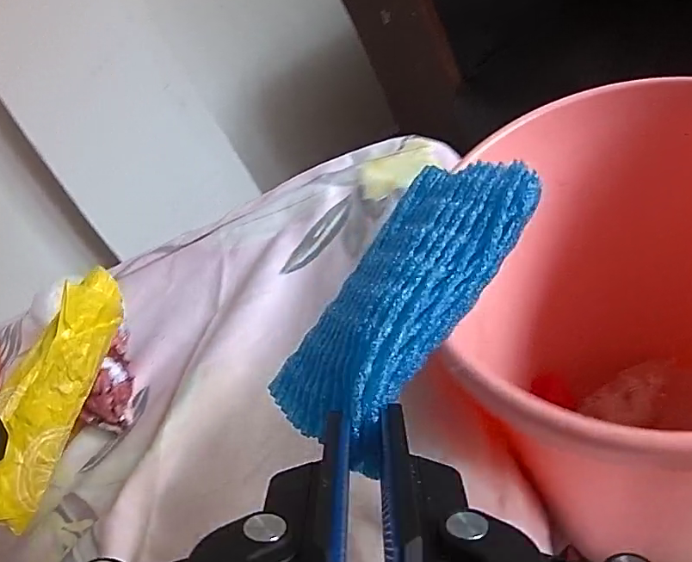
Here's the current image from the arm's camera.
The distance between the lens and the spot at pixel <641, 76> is 56 cm.
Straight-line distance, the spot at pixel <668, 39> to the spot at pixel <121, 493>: 82 cm.
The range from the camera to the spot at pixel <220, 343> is 29 cm.
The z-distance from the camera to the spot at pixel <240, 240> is 35 cm.
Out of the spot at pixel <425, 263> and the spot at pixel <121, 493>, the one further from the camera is the spot at pixel <121, 493>.
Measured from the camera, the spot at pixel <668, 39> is 60 cm away.
